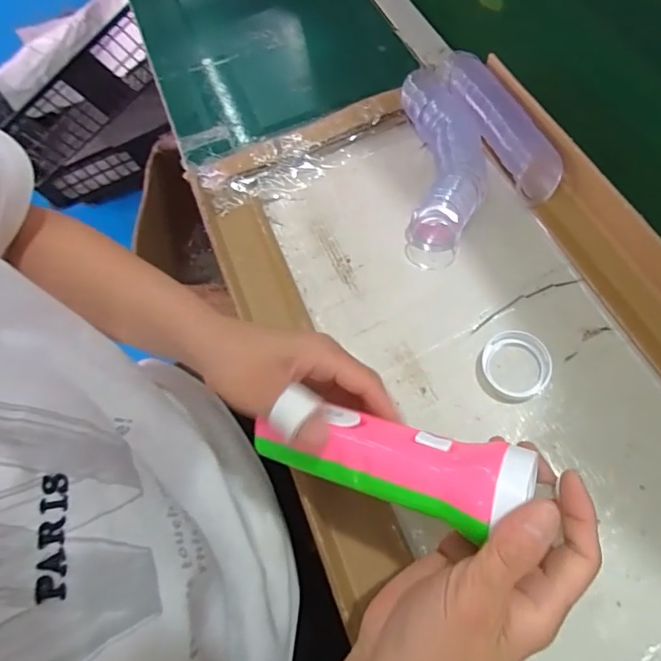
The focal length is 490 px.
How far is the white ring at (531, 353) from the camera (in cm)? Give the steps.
Endpoints: (477, 368), (552, 368)
Physical size ≈ 6.1 cm
Size in the image = 552 - 477 = 75 px
Distance from the camera = focal length * physical size / size in the image = 490 * 6.1 / 75 = 39.9 cm
